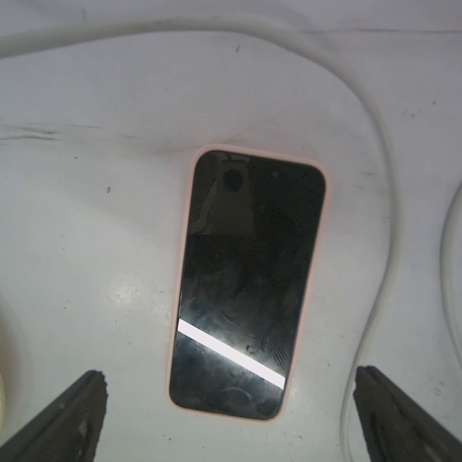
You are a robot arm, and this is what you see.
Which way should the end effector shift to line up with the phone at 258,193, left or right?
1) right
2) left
1

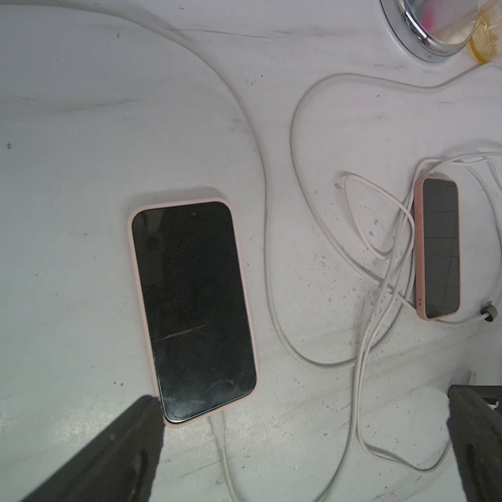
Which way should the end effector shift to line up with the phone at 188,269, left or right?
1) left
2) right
1

